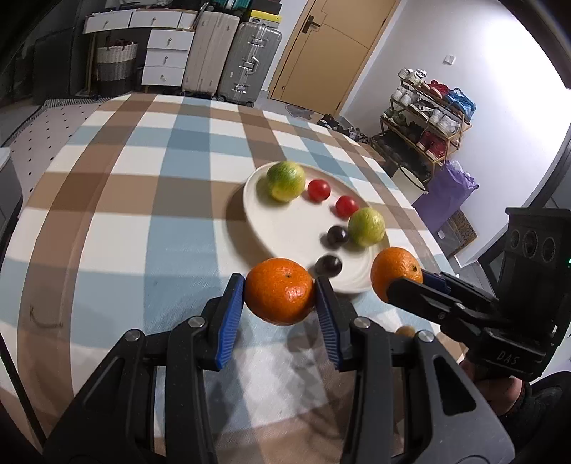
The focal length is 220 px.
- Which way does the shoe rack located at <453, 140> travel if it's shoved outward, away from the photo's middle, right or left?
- right
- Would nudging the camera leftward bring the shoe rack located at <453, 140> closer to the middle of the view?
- no
